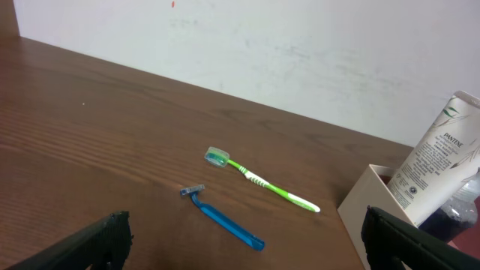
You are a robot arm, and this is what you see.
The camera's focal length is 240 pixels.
Q1. How deep is the toothbrush at (217, 157) relative to the fingertips, in the gripper's pointing direction? Answer in cm. Digits only.
A1. 25.1

Q2. How far from the tips of my gripper is the white tube at (442, 162)? Answer in cm. Digits only.
A2. 24.3

